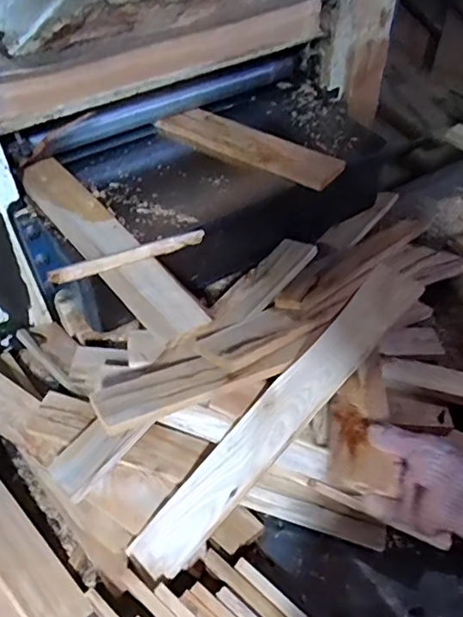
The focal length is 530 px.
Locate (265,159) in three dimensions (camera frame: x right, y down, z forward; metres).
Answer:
(0.051, -0.224, 0.809)

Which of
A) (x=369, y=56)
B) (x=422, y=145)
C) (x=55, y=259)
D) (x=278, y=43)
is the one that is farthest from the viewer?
(x=422, y=145)

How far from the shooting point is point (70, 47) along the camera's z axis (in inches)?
26.77

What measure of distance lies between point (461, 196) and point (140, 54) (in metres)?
0.747

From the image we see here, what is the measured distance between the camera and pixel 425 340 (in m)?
0.862

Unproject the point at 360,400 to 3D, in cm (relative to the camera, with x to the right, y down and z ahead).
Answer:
(15.6, 11.2, 63.4)

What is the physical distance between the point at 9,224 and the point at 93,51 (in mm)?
255

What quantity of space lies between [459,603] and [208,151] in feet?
2.372

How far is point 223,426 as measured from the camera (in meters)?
0.683

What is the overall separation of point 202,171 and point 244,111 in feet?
0.646

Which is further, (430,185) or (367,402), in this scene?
(430,185)

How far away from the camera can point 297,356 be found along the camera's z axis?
25.69 inches

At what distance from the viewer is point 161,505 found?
2.224ft

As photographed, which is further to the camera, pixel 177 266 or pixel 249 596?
pixel 177 266

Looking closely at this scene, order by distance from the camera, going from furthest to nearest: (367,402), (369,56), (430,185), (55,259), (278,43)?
(430,185) → (369,56) → (278,43) → (55,259) → (367,402)

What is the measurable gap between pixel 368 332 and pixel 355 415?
0.102 meters

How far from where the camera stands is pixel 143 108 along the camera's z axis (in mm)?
825

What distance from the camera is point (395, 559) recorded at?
670 mm

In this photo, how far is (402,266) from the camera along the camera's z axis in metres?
0.911

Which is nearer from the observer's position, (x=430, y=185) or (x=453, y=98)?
(x=430, y=185)

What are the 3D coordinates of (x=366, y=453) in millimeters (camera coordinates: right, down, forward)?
(147, 159, 569)

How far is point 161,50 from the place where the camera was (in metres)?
0.749

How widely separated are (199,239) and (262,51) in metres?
0.366
